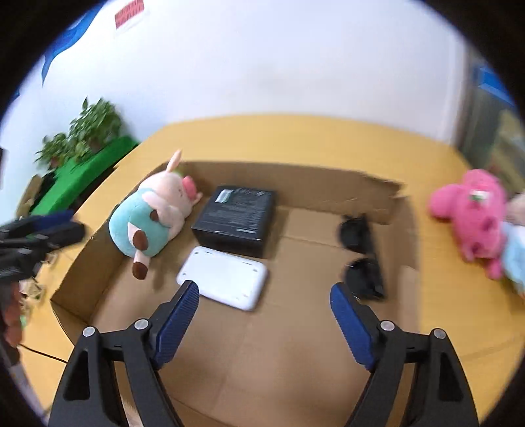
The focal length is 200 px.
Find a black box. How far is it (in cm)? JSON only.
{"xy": [234, 221], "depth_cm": 27.7}
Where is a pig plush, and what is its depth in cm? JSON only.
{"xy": [152, 215], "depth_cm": 26.3}
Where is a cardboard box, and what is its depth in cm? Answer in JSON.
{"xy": [279, 364], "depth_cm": 18.6}
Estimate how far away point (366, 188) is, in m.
0.289
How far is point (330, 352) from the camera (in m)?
0.187
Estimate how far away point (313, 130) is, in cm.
58.7
